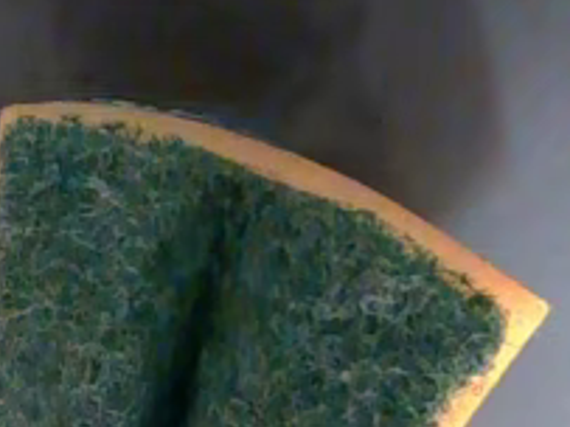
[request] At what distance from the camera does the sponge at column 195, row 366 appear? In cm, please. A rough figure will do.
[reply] 9
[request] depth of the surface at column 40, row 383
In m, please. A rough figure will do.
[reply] 0.09
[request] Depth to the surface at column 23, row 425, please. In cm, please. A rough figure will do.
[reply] 9
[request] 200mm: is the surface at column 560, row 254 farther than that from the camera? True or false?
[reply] false
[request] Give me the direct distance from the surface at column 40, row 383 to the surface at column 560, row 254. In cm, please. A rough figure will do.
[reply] 7
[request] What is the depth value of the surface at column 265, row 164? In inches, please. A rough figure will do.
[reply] 4
